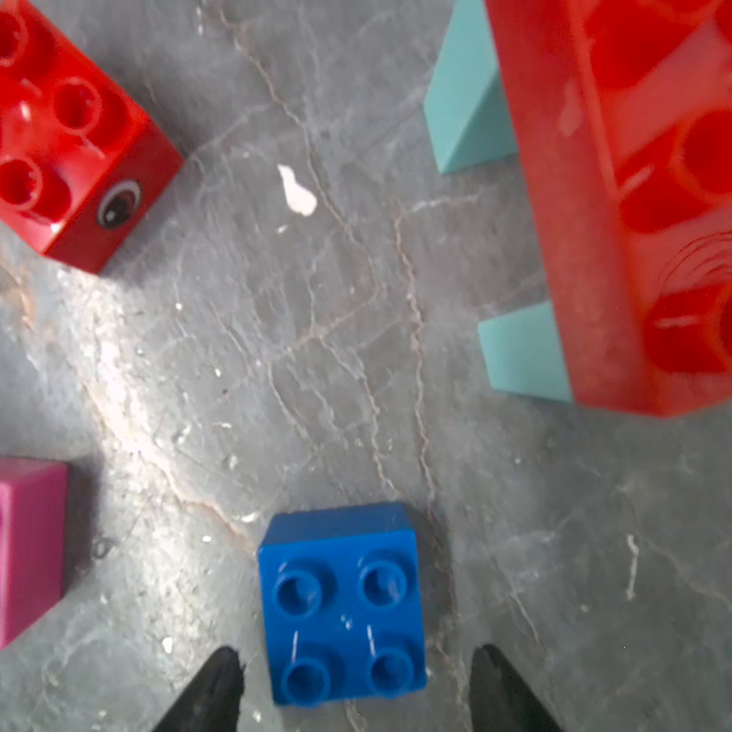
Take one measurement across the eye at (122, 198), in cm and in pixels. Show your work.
Actual size ≈ 1.1 cm
Edge pixels: (105, 228), (133, 180)
Size in pixels = √((133 - 105)² + (228 - 180)²) = 56 px
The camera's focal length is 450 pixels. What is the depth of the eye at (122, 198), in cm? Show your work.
Distance from the camera = focal length · actual size / size in pixels = 450 · 1.1 / 56 = 8.8 cm
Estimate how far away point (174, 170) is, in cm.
10.0
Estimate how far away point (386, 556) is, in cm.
8.8
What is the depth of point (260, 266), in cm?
10.4
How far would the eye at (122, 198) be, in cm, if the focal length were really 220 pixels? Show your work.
Distance from the camera = focal length · actual size / size in pixels = 220 · 1.1 / 56 = 4.3 cm
